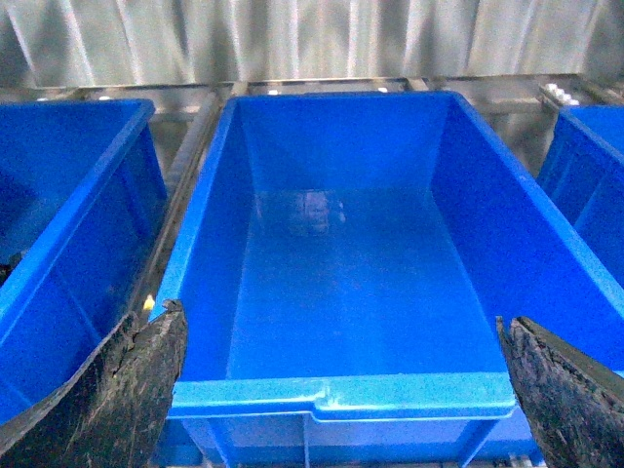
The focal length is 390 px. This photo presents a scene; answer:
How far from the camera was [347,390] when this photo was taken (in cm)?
22.5

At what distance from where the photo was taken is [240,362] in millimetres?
445

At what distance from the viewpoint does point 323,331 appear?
0.479m

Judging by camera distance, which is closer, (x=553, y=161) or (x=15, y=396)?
(x=15, y=396)

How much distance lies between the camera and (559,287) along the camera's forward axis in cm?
33.4

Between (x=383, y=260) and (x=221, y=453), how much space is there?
1.152ft

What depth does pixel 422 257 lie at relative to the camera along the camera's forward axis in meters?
0.570

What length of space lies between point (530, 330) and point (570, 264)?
0.938ft

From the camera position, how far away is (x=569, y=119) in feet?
1.859

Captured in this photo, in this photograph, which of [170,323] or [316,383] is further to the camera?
[316,383]

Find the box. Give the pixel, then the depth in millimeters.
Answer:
[342,394], 224 millimeters

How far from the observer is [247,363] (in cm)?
44.4

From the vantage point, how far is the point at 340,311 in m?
0.502

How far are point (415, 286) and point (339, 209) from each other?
0.205m

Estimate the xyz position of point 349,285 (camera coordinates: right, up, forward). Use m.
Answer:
(0.051, -0.064, 0.536)

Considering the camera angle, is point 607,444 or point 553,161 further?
point 553,161

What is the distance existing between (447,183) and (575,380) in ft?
1.922

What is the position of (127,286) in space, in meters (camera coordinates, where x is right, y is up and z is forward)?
(-0.244, -0.063, 0.510)
